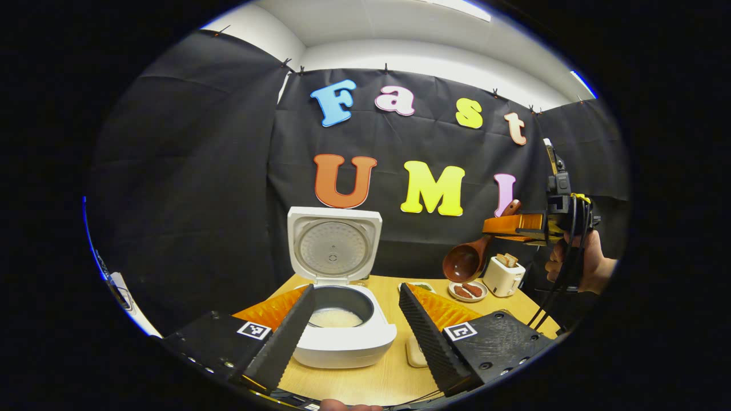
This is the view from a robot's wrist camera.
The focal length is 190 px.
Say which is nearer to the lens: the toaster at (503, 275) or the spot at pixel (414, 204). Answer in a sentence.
From the camera's viewpoint, the closer of the toaster at (503, 275) and the spot at pixel (414, 204) is the toaster at (503, 275).
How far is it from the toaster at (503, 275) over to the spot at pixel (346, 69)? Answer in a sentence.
distance from the toaster at (503, 275) to the spot at pixel (346, 69) is roughly 1.590 meters
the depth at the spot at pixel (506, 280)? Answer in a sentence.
The camera sees the spot at pixel (506, 280) at a depth of 0.548 meters.
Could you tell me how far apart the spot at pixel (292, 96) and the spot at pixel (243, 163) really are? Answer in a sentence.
From the spot at pixel (292, 96) to the spot at pixel (243, 163) it is 0.581 meters.
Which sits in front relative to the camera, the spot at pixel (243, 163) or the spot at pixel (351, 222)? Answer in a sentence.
Of the spot at pixel (243, 163) and the spot at pixel (351, 222), the shallower in depth is the spot at pixel (351, 222).
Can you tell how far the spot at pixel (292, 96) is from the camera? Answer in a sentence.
Seen from the camera, the spot at pixel (292, 96) lies at a depth of 0.878 meters.
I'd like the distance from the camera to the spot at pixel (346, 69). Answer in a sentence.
The depth of the spot at pixel (346, 69) is 0.870 meters.
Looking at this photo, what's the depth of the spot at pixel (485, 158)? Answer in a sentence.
The distance between the lens and the spot at pixel (485, 158) is 0.850 meters.
